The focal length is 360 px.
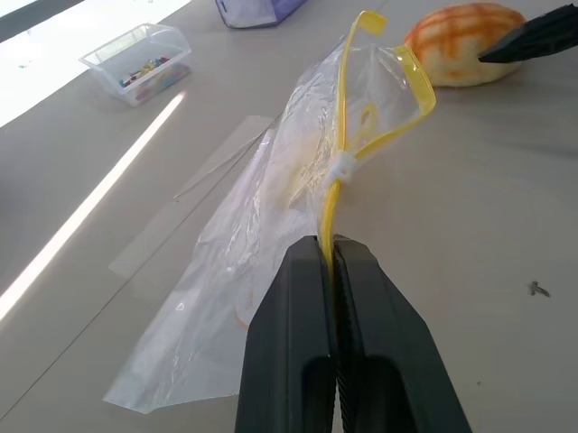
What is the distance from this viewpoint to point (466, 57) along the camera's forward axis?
24.9 cm

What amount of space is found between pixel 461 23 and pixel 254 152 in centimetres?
17.9

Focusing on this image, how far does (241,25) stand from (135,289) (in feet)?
1.297

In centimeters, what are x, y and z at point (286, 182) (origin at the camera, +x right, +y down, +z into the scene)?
(-0.1, -1.8, 17.1)

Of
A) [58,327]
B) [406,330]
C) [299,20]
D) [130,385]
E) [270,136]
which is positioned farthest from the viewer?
[299,20]

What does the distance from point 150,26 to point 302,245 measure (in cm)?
47.5

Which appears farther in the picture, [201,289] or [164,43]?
[164,43]

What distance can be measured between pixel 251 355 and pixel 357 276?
1.02 inches

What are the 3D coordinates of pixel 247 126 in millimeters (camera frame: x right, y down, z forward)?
(-36, -82, 311)

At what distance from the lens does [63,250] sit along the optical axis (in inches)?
10.63

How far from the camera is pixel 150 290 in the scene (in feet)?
0.717

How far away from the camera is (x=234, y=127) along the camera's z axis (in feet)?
1.037

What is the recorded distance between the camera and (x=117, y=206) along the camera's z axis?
288mm

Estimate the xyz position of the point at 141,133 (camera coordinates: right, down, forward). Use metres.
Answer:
(-0.150, -0.090, 0.361)

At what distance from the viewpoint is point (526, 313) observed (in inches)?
5.90

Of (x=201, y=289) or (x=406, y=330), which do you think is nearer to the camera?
(x=406, y=330)

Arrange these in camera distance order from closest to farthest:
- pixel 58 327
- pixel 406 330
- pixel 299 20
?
1. pixel 406 330
2. pixel 58 327
3. pixel 299 20

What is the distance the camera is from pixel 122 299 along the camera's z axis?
0.220 m

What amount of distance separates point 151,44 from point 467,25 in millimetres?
371

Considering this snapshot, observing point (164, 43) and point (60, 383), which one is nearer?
point (60, 383)

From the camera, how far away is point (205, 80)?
40.3 centimetres

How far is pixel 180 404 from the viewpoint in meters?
0.162

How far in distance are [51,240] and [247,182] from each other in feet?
0.550
